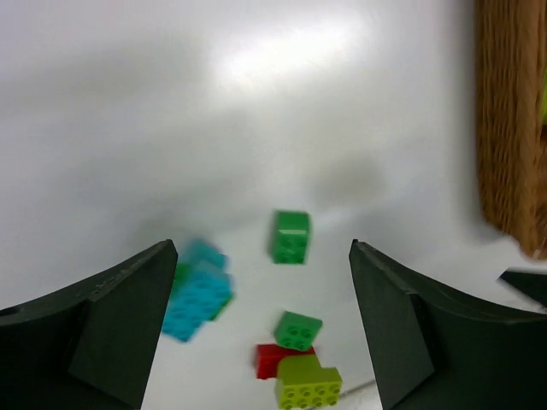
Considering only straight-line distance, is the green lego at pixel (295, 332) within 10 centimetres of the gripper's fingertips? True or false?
False

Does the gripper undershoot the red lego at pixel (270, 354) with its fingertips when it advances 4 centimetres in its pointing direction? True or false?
False

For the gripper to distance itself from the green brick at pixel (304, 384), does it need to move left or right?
Left

